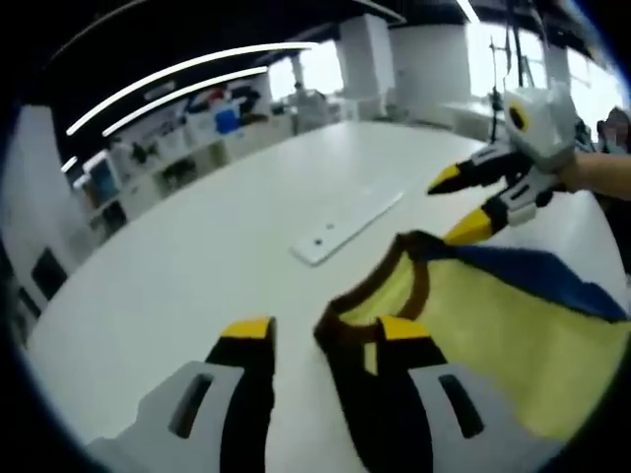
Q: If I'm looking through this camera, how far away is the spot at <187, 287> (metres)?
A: 0.245 m
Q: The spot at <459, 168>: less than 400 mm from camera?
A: yes
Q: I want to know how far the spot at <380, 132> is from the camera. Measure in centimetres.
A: 71.0 cm
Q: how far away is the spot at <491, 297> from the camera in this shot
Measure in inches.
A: 6.2 in
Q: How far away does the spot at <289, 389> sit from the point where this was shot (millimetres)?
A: 138 mm
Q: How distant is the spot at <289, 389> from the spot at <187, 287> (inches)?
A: 8.0 in
